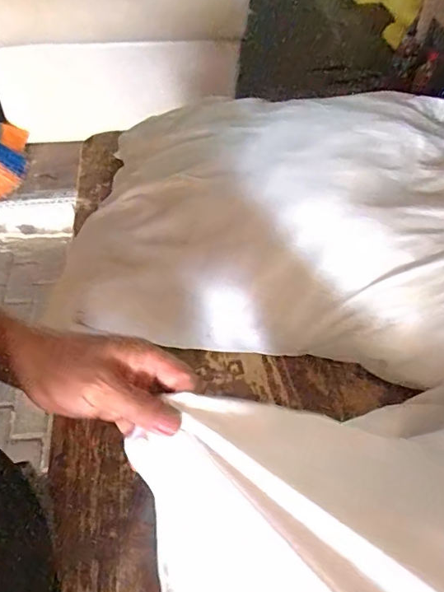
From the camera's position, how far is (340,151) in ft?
2.494

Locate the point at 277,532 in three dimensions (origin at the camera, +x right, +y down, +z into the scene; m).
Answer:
(0.036, 0.161, 0.335)

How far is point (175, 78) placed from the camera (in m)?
1.718

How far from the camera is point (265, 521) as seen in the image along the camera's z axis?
0.336 meters

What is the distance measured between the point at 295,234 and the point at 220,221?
0.337ft

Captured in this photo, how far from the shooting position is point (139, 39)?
1.659 m

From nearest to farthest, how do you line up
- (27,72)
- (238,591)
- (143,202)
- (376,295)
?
1. (238,591)
2. (376,295)
3. (143,202)
4. (27,72)

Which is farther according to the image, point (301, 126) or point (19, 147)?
point (19, 147)

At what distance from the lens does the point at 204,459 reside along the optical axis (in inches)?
13.48

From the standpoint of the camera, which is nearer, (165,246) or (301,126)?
(165,246)

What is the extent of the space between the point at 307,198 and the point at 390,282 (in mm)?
157

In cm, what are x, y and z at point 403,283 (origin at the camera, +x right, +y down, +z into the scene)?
(22.4, -1.4, 64.9)

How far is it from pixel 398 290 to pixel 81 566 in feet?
1.643

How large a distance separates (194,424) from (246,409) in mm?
52

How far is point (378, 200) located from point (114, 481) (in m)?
0.510

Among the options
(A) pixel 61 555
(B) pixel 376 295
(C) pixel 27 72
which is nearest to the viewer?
(A) pixel 61 555

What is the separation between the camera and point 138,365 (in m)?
0.355

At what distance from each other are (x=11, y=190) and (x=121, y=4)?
72.1cm

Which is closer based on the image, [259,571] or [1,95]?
[259,571]

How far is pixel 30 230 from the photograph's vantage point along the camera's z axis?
1.818 metres

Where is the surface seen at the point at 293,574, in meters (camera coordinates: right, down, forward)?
(0.046, 0.185, 0.327)

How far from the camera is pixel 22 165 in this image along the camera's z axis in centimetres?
183.0

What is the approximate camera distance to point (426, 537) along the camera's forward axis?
0.402 m
